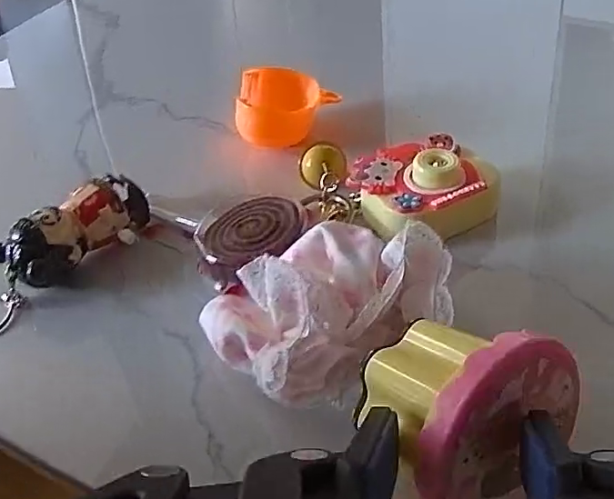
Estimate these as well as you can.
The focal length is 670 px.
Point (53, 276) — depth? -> About 31.1 cm
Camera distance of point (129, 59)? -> About 55.1 cm
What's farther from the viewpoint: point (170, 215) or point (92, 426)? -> Point (170, 215)
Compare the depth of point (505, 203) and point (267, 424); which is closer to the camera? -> Point (267, 424)
